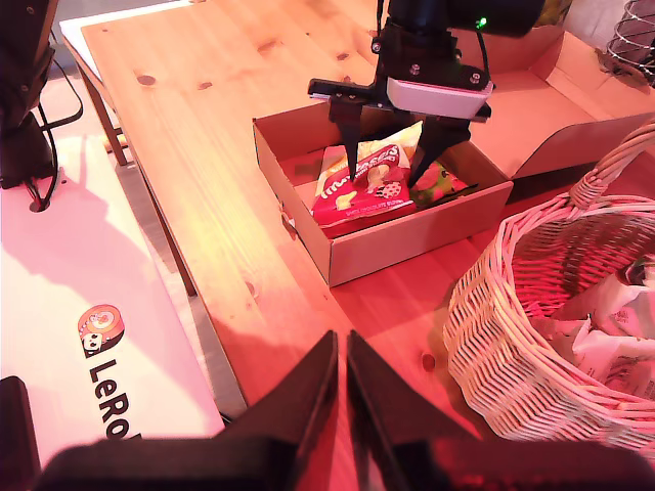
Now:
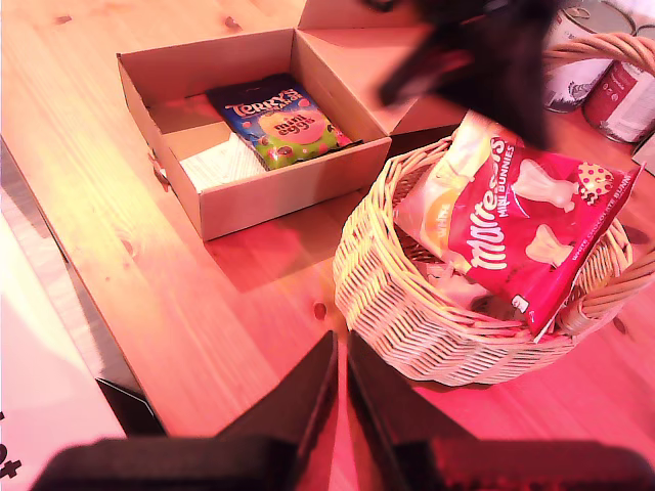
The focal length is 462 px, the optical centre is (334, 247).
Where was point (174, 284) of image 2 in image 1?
[289, 326]
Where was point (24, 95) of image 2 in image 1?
[171, 151]
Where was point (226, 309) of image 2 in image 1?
hidden
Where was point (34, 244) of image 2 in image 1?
[165, 278]
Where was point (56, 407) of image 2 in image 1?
[182, 435]
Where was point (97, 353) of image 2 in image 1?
[210, 383]
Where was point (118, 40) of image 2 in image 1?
[249, 101]
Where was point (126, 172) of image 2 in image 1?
[252, 219]
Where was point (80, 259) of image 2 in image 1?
[210, 297]
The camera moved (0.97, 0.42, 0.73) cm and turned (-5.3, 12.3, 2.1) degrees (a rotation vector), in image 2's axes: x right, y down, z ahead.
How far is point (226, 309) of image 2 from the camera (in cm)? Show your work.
Same point in image 1: hidden, so can't triangulate
Depth ≈ 39.4 cm
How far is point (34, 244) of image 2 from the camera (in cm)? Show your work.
Same point in image 1: (165, 278)
Lens distortion: small
Corrected for the turn = (165, 278) rotated by (5.3, -12.3, -2.1) degrees = (42, 245)
Disparity in x = 42 − 34 = 8 px, too small to triangulate
Depth ≈ 118.1 cm
